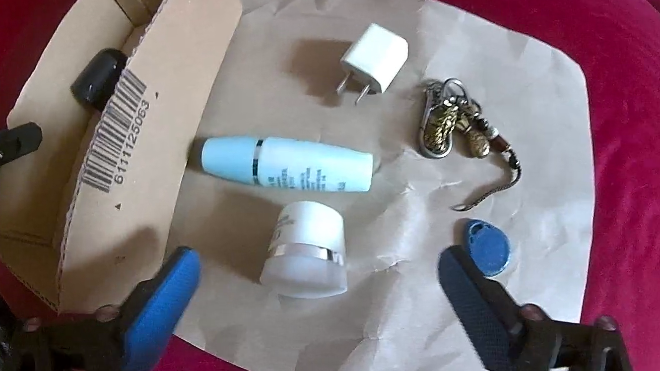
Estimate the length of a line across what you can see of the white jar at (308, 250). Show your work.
True size ≈ 3.3 cm
Endpoints: (268, 250), (345, 250)
Size in the image = 345 - 268 = 77 px
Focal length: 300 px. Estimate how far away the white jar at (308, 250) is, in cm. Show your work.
Depth = focal length * true size / size in the image = 300 * 3.3 / 77 = 12.9 cm
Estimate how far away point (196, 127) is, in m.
0.167
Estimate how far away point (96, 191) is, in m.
0.095
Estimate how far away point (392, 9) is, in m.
0.185
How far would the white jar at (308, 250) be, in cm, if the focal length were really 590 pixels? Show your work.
Depth = focal length * true size / size in the image = 590 * 3.3 / 77 = 25.3 cm
